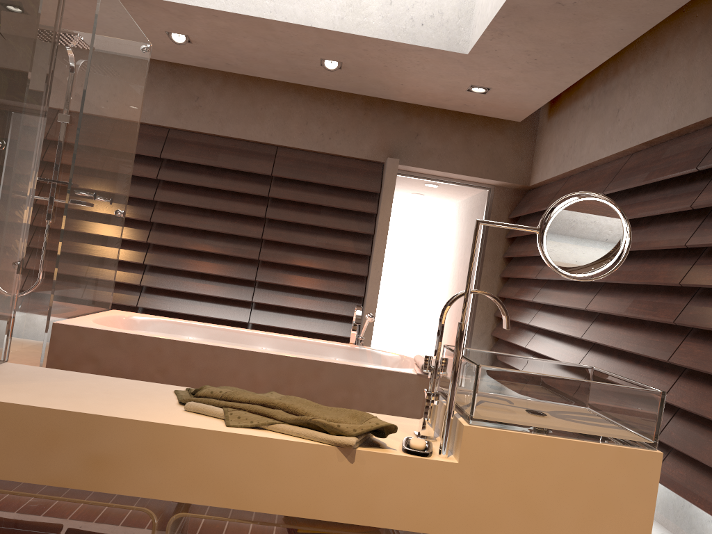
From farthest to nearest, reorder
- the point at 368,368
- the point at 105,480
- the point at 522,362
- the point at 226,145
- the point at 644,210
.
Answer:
the point at 226,145 > the point at 644,210 > the point at 368,368 > the point at 522,362 > the point at 105,480

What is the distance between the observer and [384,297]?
5897mm

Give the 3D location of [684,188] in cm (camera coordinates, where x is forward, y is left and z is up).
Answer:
(320, -170, 41)

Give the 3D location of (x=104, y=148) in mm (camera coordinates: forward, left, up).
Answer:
(3378, 1377, 649)

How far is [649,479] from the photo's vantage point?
50.5 inches

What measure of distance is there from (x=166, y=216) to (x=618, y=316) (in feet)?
12.3

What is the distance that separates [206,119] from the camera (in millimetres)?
5508

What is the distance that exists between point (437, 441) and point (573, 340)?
3159 mm

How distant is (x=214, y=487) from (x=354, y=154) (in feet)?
15.1

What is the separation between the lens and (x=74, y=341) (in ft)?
9.89

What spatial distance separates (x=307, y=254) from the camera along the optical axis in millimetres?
5548

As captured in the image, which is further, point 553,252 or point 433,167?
point 433,167

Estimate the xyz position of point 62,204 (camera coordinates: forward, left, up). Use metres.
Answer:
(3.87, 1.84, 0.39)

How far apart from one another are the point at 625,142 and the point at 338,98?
8.54 ft

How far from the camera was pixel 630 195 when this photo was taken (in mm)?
3811

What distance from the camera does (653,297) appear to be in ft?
10.9

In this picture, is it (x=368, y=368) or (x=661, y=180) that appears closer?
(x=368, y=368)

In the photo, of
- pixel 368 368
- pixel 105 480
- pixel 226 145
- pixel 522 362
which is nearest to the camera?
pixel 105 480

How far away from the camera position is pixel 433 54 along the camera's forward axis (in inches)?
164

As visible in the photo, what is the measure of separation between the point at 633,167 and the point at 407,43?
1634 mm

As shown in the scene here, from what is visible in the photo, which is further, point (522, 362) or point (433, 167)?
point (433, 167)

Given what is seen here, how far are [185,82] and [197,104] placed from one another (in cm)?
22

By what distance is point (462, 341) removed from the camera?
1.28 meters
